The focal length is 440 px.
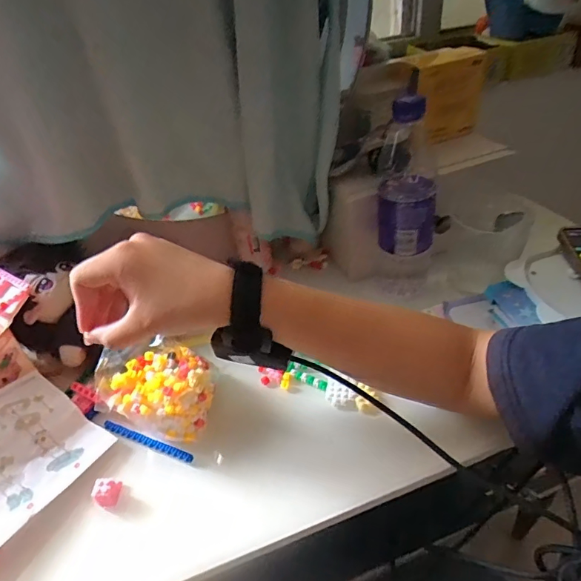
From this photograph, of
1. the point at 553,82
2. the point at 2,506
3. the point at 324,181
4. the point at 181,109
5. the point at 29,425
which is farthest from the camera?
the point at 553,82

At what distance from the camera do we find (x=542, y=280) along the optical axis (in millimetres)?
452

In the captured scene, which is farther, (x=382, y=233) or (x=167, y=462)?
(x=382, y=233)

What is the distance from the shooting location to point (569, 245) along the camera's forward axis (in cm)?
46.4

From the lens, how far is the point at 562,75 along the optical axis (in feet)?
2.280

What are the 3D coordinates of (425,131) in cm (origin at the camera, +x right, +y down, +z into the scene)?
(18.1, -21.3, 58.3)

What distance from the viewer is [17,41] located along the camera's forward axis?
38.8 cm

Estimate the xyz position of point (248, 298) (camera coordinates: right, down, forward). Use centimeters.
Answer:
(-3.0, 0.6, 31.0)

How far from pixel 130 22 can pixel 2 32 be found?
0.109 m

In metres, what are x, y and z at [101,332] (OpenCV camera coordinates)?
(-0.138, 0.031, 0.320)

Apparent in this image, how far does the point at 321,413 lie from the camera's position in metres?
0.420

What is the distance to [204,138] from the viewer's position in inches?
19.11

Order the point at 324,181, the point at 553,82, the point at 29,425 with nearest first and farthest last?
the point at 29,425
the point at 324,181
the point at 553,82

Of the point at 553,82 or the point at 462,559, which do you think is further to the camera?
the point at 553,82

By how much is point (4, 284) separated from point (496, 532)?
554mm

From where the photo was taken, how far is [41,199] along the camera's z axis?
18.66 inches

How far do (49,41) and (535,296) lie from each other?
0.518 meters

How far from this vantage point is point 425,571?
438 mm

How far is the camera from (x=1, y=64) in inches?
15.61

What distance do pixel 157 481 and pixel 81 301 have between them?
0.177 m

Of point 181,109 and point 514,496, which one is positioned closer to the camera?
point 514,496

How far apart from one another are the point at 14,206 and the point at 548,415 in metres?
0.533

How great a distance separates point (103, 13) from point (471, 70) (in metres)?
0.433
